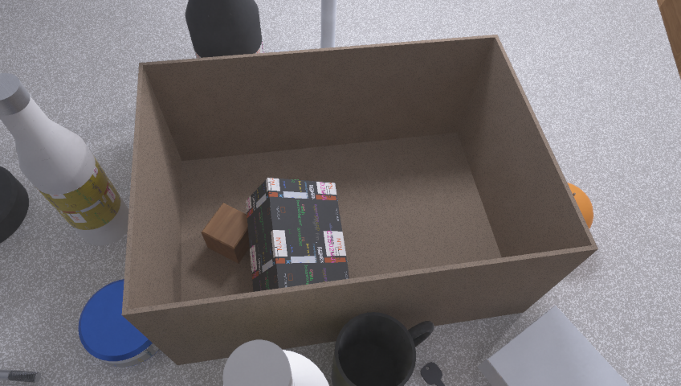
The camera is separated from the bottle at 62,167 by forty-five centimetres.
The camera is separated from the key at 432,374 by fifty-one centimetres.
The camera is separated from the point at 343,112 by sixty centimetres.
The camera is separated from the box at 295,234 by forty-eight centimetres.
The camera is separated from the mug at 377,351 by fifty-two centimetres.
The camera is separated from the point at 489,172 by fifty-nine centimetres.
